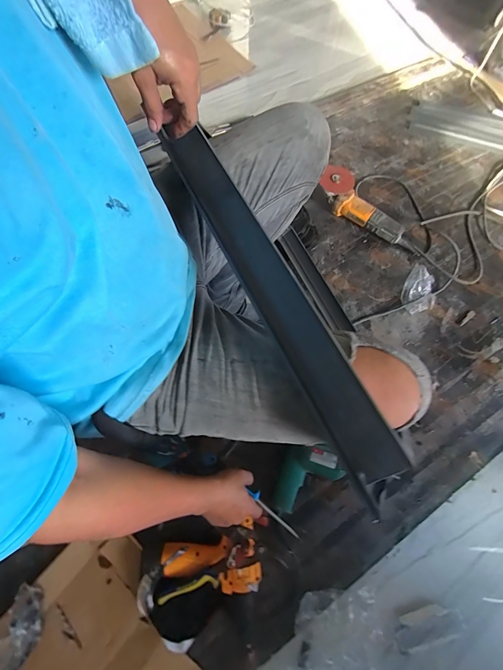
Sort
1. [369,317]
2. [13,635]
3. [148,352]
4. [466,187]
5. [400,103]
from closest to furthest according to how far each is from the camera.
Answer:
[148,352] → [13,635] → [369,317] → [466,187] → [400,103]

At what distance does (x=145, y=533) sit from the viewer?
1.912 feet

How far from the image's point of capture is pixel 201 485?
1.340ft

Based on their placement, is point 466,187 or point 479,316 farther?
point 466,187

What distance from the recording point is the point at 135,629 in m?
0.536

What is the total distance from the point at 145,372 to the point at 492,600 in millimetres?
924

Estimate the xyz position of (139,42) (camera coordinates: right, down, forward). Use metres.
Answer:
(-0.078, -0.205, 0.211)

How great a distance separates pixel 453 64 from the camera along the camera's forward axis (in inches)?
51.27

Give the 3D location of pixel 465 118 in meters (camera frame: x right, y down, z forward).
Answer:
(0.844, -0.853, 1.184)

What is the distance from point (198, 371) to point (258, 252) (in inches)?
6.16

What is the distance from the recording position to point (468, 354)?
2.497 ft

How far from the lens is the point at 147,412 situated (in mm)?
365

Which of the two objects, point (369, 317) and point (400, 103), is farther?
point (400, 103)

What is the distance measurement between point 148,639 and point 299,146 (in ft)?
2.846

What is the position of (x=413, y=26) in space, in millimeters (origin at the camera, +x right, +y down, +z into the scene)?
(765, -1457, 1418)

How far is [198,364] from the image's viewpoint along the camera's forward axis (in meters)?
0.358

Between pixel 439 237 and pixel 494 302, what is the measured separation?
23.4cm

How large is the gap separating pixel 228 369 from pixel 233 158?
12.21 inches

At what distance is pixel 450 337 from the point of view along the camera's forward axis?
0.783 metres

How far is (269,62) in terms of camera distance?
151.9cm

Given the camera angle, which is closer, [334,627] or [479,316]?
[334,627]

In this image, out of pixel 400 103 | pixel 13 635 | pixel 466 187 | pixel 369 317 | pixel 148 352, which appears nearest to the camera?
pixel 148 352

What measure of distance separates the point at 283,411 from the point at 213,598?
44.1 cm
